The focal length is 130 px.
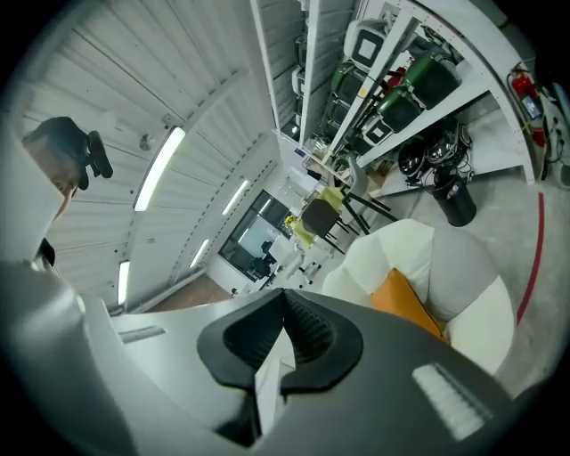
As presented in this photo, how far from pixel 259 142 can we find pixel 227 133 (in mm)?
1186

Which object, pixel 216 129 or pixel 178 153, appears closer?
pixel 178 153

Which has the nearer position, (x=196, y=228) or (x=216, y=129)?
(x=216, y=129)

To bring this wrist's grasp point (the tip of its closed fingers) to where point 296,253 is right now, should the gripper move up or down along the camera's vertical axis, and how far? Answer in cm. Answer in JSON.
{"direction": "down", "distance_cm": 46.1}

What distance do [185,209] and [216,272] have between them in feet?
9.208

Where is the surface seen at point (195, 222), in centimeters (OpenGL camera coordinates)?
(-245.1, -0.6, -333.3)

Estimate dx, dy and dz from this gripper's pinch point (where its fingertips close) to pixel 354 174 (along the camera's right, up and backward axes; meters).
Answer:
(0.601, 0.462, -0.934)

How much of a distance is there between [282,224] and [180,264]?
140.08 inches

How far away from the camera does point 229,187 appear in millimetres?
3434

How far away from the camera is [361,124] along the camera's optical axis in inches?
39.74

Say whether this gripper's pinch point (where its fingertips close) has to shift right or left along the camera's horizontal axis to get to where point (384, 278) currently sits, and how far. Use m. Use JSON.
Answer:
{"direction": "right", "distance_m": 0.453}

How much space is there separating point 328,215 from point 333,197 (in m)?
0.474

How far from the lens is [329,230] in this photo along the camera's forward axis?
1598 millimetres

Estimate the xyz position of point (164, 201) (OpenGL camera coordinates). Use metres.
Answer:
(-2.202, 0.372, -1.981)

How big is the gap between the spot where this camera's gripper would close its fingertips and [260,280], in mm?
4808

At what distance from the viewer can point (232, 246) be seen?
453.5 cm

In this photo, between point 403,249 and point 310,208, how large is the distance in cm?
116.0

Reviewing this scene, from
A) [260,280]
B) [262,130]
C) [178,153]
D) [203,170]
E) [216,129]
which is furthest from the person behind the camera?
[260,280]

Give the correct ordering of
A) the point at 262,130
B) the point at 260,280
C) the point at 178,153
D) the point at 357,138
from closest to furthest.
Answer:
the point at 357,138 → the point at 178,153 → the point at 262,130 → the point at 260,280

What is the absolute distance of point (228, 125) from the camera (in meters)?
2.126

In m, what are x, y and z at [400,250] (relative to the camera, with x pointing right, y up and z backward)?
(0.463, -0.115, -0.435)

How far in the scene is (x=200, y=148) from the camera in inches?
78.31

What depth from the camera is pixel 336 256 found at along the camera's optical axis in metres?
1.887

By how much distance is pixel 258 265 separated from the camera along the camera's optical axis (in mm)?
4457

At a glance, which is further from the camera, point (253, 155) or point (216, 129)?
point (253, 155)

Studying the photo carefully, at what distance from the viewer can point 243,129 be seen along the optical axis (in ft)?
8.362

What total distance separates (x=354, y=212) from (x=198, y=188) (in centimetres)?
299.8
